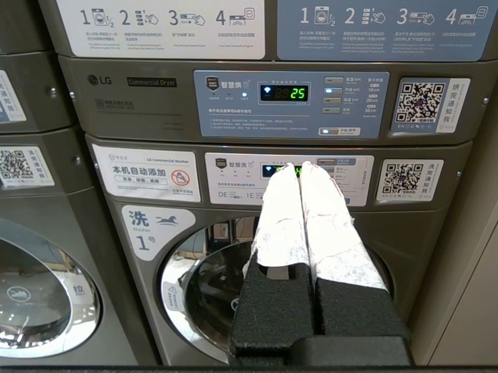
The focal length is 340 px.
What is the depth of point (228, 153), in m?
0.56
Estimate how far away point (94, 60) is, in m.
0.50
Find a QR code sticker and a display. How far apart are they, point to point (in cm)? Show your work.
QR code sticker: pixel (420, 97), depth ≈ 51.0 cm
Display: pixel (272, 92), depth ≈ 50.4 cm
Offset across the image ≈ 22.1 cm
Depth offset = 51.0 - 50.4 = 0.6 cm
Total distance = √(offset across the image² + depth offset²) = √(22.1² + 0.6²) = 22.1 cm
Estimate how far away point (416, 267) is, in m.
0.73
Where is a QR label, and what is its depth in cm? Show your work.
Position in the image: (408, 175)
Opposite edges: (379, 180), (438, 180)
Size in the image = 438 - 379 = 59 px
Actual size ≈ 10.4 cm
Depth = focal length × actual size / size in the image = 340 × 10.4 / 59 = 59.9 cm
